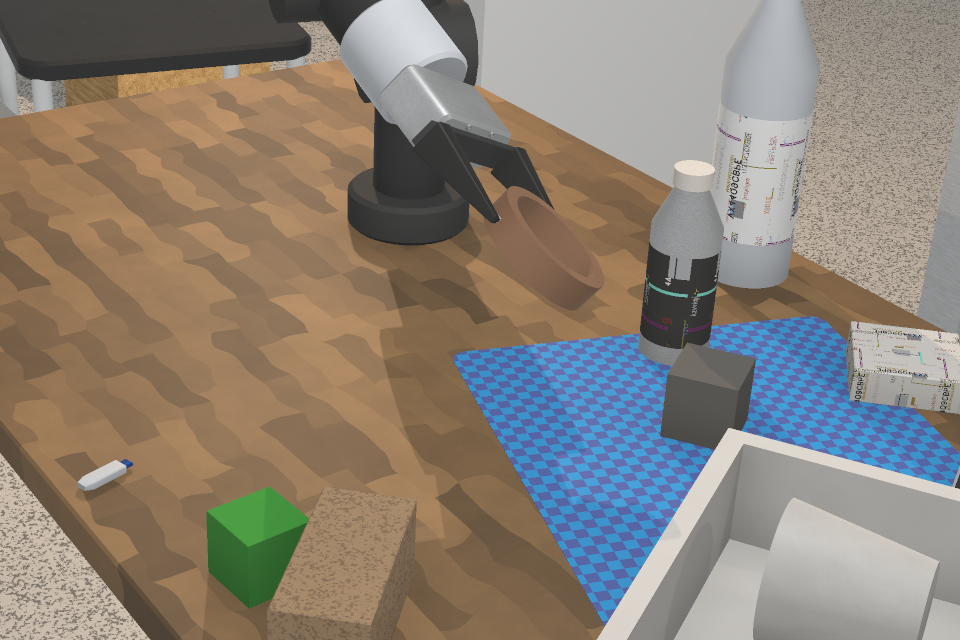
**camera to the plug at column 104, row 475 distance pls
Answer in cm. Answer in a sentence.**
The plug at column 104, row 475 sits 106.9 cm from the camera.

**Say whether the box at column 347, row 570 is located less than 200 cm from the camera that shot this. Yes or no?**
yes

**What's the range from the camera to the cube at column 253, row 543, in cm? Answer in a sentence.**
The range from the camera to the cube at column 253, row 543 is 94.5 cm.

**Where along the depth axis is the cup at column 841, row 582, counting from the camera, in cm? Answer in a sentence.**
Looking through the camera, the cup at column 841, row 582 is about 89.6 cm away.

**quick q: the spot at column 437, row 56 farther from cam than the spot at column 314, row 589? Yes or no?**
yes

**Depth reading at the spot at column 791, row 503, in cm? Answer in a sentence.**
From where the picture was taken, the spot at column 791, row 503 is about 93.0 cm away.

**what depth is the spot at column 293, row 426 at
Answer in cm. Answer in a sentence.**
Along the camera's viewing axis, the spot at column 293, row 426 is 114.5 cm out.

**Given the spot at column 764, row 446 and the spot at column 343, row 342, return the one farther from the camera. Answer in a sentence.**
Comparing the spot at column 343, row 342 and the spot at column 764, row 446, the more distant object is the spot at column 343, row 342.

